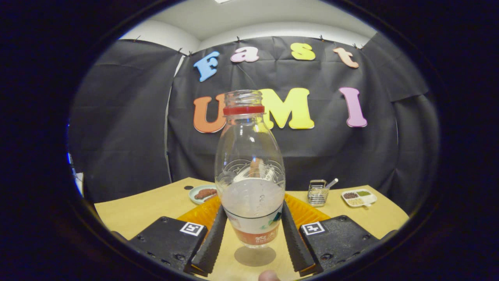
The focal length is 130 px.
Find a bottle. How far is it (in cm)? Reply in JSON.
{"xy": [250, 178], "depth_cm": 9.0}
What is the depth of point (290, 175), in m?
0.653
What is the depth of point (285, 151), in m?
0.664
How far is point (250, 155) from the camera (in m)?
0.090
